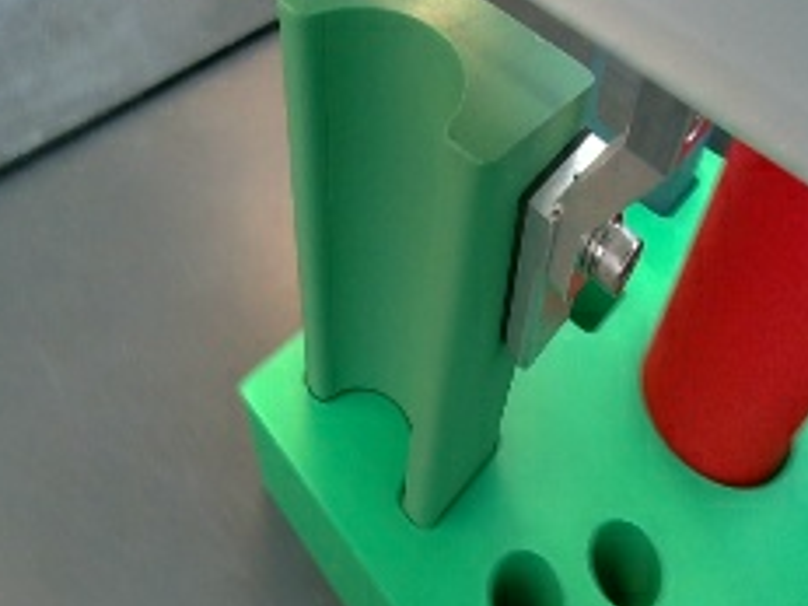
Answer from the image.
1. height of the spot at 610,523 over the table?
roughly 0.048 metres
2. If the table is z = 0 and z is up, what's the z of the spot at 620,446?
roughly 0.050 metres
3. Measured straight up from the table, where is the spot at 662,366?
roughly 0.065 metres
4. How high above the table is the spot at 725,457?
roughly 0.060 metres
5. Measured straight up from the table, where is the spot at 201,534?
roughly 0.000 metres
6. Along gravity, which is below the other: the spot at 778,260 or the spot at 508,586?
the spot at 508,586
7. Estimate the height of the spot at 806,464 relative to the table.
roughly 0.050 metres
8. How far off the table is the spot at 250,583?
roughly 0.000 metres
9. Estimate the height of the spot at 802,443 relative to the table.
roughly 0.050 metres
